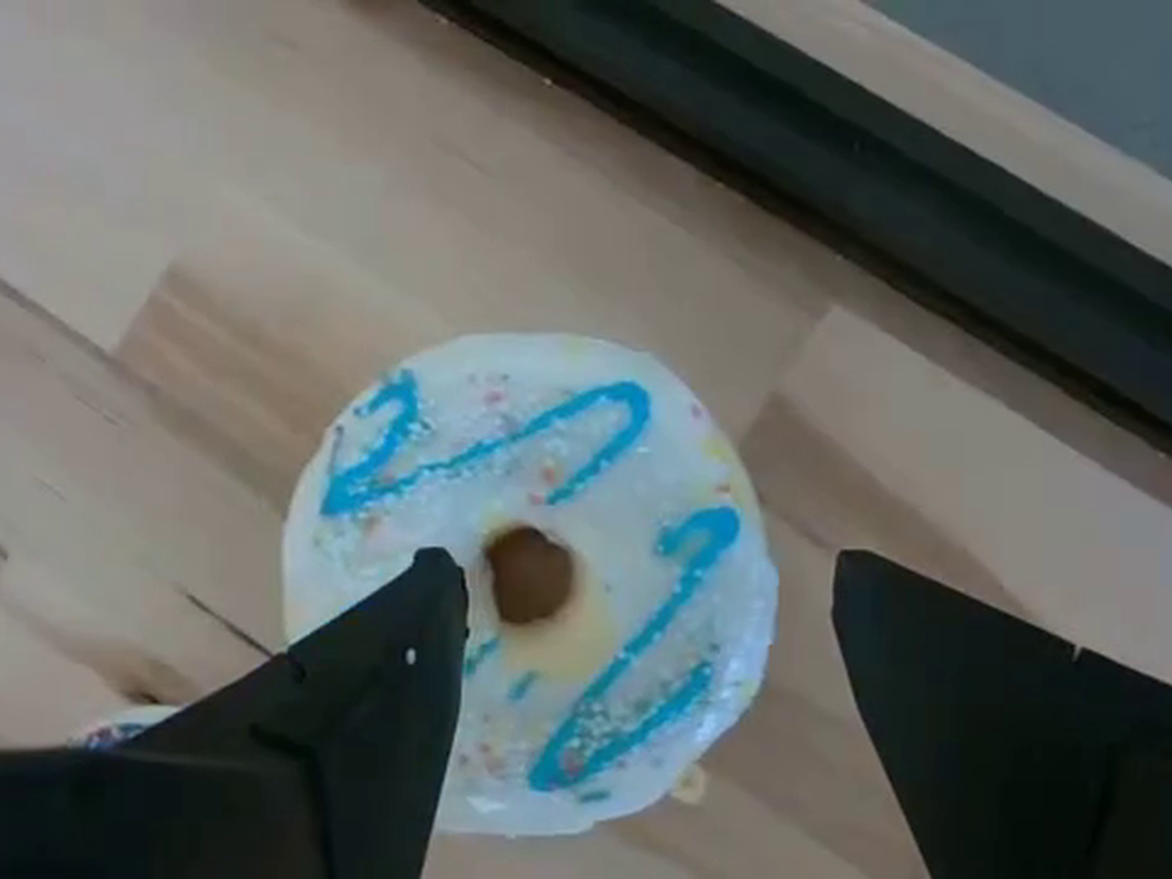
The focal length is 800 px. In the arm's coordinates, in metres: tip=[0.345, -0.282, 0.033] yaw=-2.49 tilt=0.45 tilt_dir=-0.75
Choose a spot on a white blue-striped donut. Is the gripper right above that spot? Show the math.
White blue-striped donut: pixel (531, 579)
Going straight down, the gripper lands at: (652, 578)
Offset right in the image ≈ -0.019 m
Offset up in the image ≈ 0.000 m
Image right, in the arm's axes = (cos(yaw), sin(yaw)) = (cos(-2.49), sin(-2.49)) = (-0.795, -0.606)
Image up, in the arm's axes = (-sin(yaw), cos(yaw)) = (0.606, -0.795)
Move = offset right × image right + offset up × image up = -0.019 × (-0.795, -0.606) + 0.000 × (0.606, -0.795) = (0.015, 0.012) m
Target = tip + move = (0.345, -0.282) + (0.015, 0.012) = (0.360, -0.270) m
Distance to move = √(0.015² + 0.012²) = 0.019 m
Lined up (within 0.02 m)? 0.019 < 0.02, so yes
